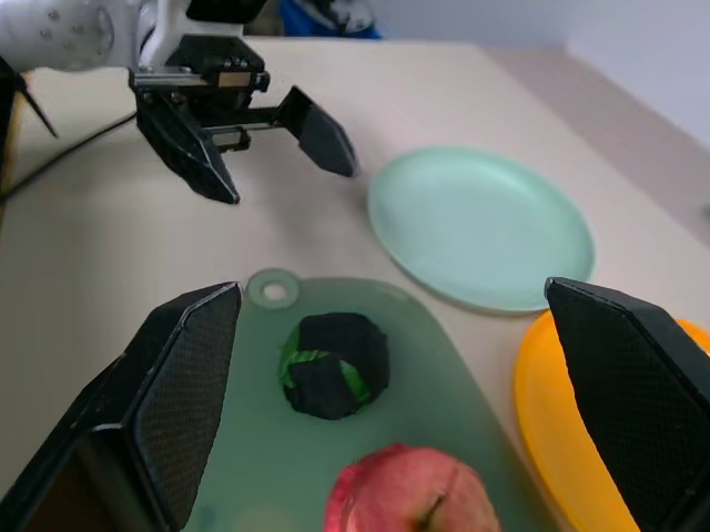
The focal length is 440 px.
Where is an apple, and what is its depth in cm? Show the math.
Location: (411, 499)
Edge pixels: (333, 487), (484, 487)
Size in the image = 484 − 333 = 151 px
True size ≈ 6.6 cm
Depth = focal length × true size ÷ size in the image = 440 × 6.6 ÷ 151 = 19.2 cm
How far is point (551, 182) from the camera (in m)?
0.433
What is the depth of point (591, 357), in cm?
8.3
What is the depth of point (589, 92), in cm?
66.0
